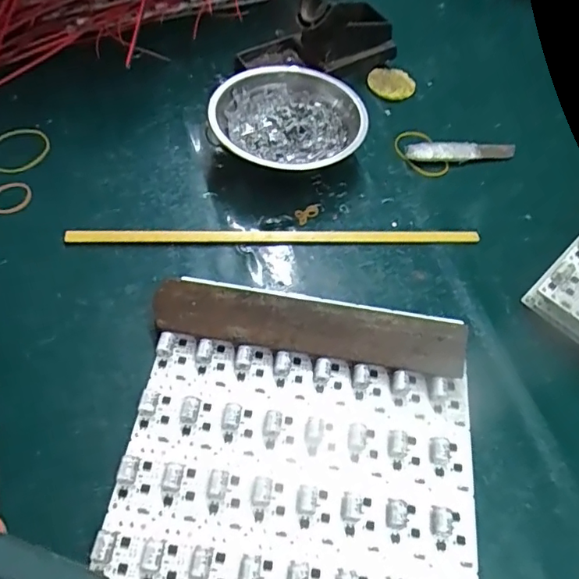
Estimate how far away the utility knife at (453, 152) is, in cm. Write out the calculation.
Opposite edges: (404, 152), (515, 152)
Real span across the view ≈ 9.9 cm
Span in pixels = 515 − 404 = 111 px
Focal length ≈ 510 px
Depth = focal length × real span / span in pixels = 510 × 9.9 / 111 = 45.5 cm
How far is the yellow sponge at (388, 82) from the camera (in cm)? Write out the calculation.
Opposite edges: (366, 84), (415, 84)
Real span across the view ≈ 4.9 cm
Span in pixels = 415 − 366 = 49 px
Depth = focal length × real span / span in pixels = 510 × 4.9 / 49 = 51.0 cm
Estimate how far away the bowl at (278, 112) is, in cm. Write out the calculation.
Opposite edges: (207, 118), (369, 118)
Real span across the view ≈ 13.9 cm
Span in pixels = 369 − 207 = 162 px
Depth = focal length × real span / span in pixels = 510 × 13.9 / 162 = 43.8 cm
